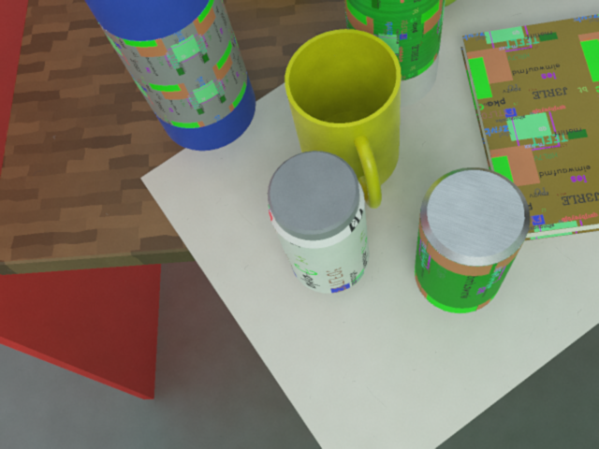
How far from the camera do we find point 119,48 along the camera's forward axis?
1.535 ft

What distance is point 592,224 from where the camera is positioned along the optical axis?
0.502 m

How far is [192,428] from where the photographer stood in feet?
4.073

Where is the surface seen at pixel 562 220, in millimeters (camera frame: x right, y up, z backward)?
(201, 3, -506)

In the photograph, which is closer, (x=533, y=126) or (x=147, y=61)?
(x=147, y=61)

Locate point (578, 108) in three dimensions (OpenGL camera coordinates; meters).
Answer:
(0.227, 0.095, -0.540)

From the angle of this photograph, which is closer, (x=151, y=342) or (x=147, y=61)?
(x=147, y=61)

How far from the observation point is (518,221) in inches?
15.76

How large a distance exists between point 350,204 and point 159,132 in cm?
25.9

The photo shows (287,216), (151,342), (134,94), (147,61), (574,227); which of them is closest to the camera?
(287,216)

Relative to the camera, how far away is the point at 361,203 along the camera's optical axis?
16.95 inches

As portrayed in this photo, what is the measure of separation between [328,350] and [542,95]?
27.3 cm

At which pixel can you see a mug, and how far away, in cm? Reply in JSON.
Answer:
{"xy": [344, 94], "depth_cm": 55.7}

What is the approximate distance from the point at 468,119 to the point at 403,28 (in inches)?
4.77

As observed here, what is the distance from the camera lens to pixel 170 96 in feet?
1.671

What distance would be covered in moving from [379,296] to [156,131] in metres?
0.253

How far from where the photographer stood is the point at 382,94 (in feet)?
1.751

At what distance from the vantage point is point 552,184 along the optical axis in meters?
0.518

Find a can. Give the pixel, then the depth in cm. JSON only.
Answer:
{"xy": [468, 238], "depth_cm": 40.0}
